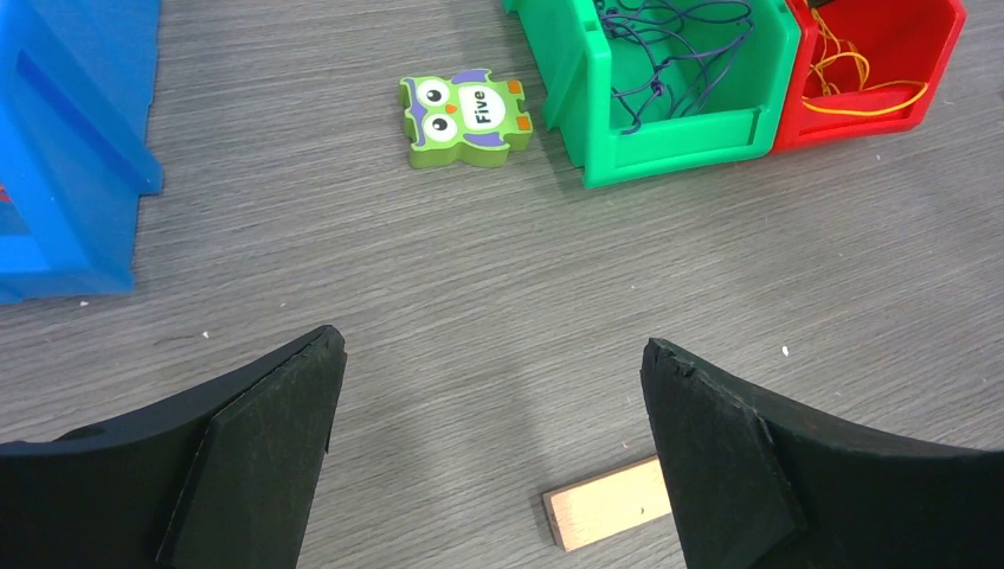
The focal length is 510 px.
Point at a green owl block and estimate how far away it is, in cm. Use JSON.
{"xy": [469, 125], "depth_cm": 28.0}
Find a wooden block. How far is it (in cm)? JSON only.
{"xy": [600, 506], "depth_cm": 23.2}
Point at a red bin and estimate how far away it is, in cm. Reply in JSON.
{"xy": [905, 32], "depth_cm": 31.2}
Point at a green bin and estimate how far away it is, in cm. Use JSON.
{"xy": [587, 62], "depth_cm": 23.8}
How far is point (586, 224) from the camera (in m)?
0.294
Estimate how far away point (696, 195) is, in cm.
31.5
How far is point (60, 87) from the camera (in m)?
0.180
